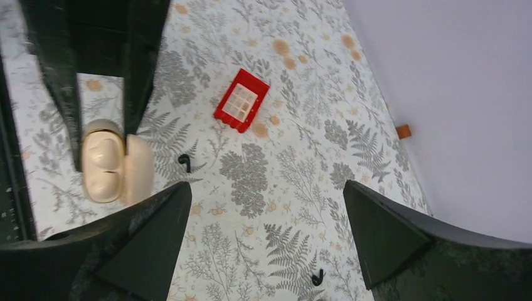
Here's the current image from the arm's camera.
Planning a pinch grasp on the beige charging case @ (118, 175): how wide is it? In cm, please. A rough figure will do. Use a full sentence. Side to side, the width of the beige charging case @ (118, 175) is about 4 cm.
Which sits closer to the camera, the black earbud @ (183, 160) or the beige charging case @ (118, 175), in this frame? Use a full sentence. For the black earbud @ (183, 160) versus the beige charging case @ (118, 175), closer to the camera is the beige charging case.
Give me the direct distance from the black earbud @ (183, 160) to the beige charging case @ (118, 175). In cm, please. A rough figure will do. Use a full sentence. Measured in 3D, the distance from the black earbud @ (183, 160) to the beige charging case @ (118, 175) is 26 cm.
